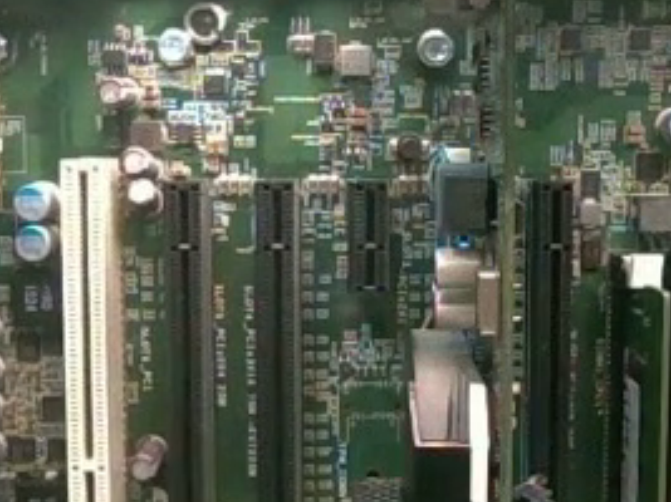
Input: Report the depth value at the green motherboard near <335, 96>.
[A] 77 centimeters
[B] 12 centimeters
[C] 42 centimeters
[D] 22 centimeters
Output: D
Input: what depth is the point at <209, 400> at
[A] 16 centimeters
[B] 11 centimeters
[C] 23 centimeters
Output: C
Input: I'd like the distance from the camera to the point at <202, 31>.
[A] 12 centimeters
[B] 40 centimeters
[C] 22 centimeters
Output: C
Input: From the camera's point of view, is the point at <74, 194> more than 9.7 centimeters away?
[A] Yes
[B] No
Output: A
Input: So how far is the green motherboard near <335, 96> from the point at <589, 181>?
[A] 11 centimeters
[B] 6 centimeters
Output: B
